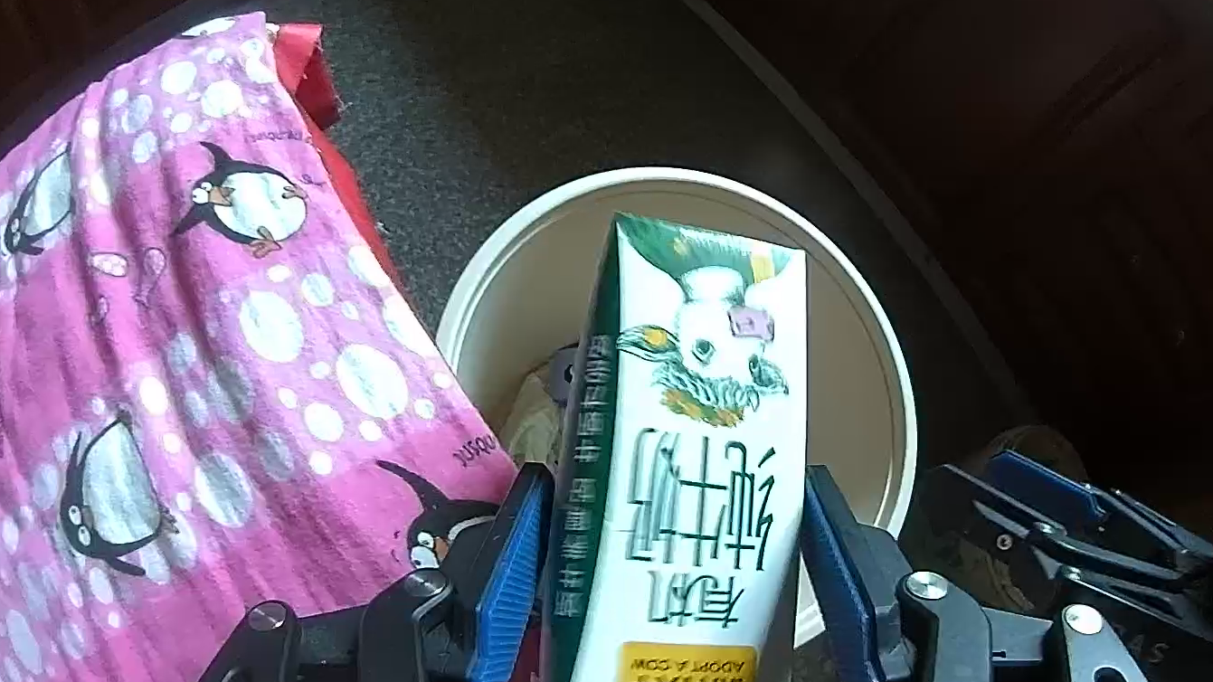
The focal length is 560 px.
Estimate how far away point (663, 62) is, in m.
0.969
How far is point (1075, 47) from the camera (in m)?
0.536
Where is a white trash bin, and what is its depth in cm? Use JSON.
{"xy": [895, 389], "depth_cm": 32.1}
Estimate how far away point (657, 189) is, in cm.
30.6
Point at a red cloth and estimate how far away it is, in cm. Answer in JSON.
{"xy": [316, 72], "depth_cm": 25.1}
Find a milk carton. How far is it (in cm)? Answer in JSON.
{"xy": [691, 479], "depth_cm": 10.1}
